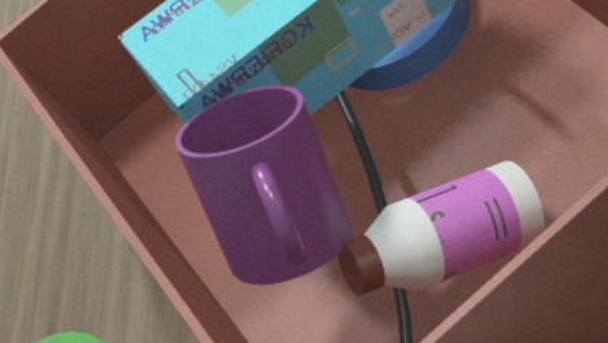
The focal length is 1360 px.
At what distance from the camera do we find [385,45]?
30.72 inches

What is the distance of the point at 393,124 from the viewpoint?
2.819 feet

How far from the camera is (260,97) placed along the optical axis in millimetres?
728

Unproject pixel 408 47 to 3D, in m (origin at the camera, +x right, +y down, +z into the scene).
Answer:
(0.066, -0.078, 0.856)

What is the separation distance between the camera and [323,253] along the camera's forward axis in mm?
706

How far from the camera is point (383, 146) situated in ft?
2.80

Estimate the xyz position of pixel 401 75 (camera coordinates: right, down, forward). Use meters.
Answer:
(0.062, -0.061, 0.865)

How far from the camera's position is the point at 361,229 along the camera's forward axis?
82.6 cm

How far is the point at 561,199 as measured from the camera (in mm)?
772

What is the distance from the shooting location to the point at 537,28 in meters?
0.85

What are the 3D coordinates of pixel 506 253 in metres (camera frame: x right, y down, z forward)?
(0.110, 0.045, 0.741)

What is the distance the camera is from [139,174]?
0.94m
